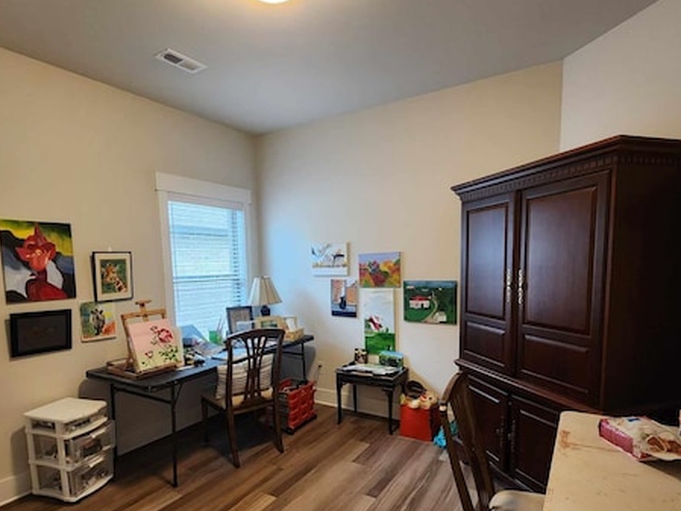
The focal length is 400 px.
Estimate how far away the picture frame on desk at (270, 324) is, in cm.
361.7
